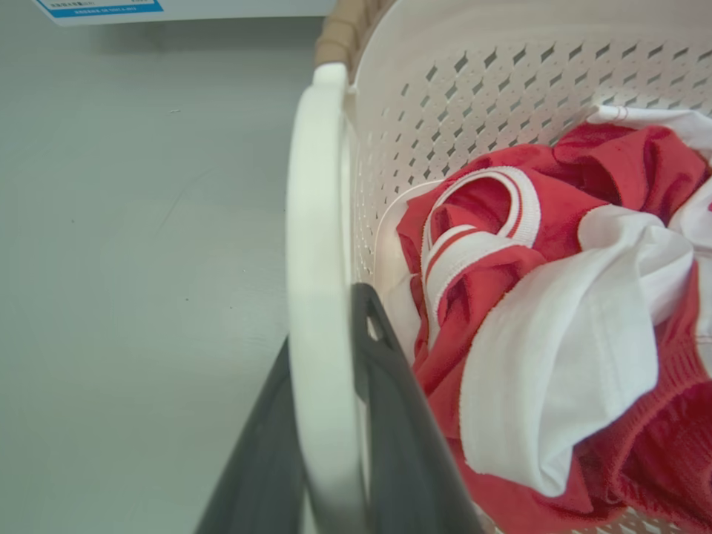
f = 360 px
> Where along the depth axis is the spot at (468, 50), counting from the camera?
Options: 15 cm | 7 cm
15 cm
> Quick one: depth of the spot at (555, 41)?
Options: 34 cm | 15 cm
15 cm
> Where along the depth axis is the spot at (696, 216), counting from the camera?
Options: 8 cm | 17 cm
17 cm
